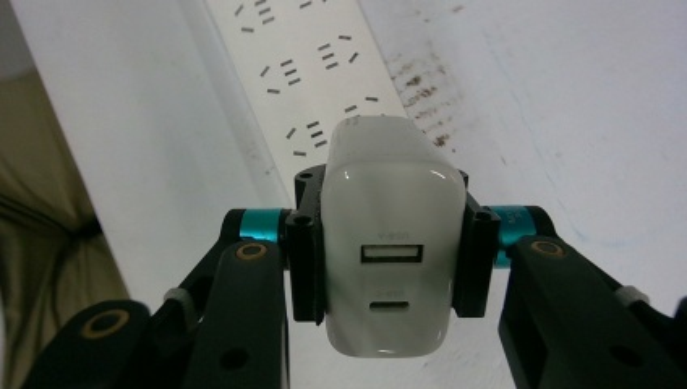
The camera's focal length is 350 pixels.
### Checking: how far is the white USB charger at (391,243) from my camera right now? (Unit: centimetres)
Roughly 8.2 centimetres

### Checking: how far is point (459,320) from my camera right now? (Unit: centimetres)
Roughly 24.0 centimetres

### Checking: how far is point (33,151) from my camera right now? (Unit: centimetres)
Roughly 36.0 centimetres

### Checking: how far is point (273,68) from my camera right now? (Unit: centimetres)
Roughly 21.6 centimetres

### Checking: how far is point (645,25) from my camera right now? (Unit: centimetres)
Roughly 24.8 centimetres

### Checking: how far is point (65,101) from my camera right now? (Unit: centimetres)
Roughly 24.3 centimetres

